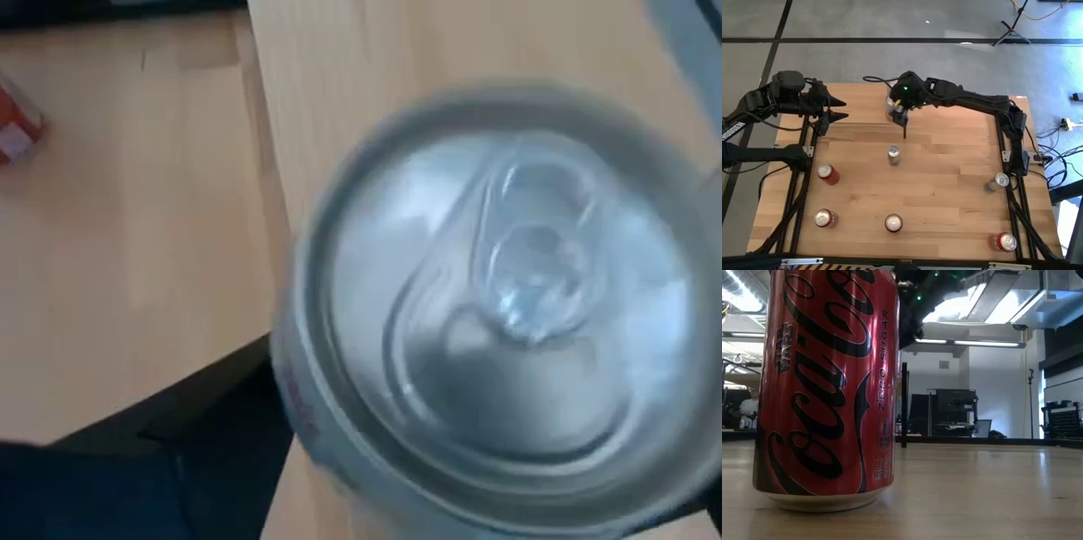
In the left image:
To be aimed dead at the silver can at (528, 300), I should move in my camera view up.
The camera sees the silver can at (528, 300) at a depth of 0.07 m.
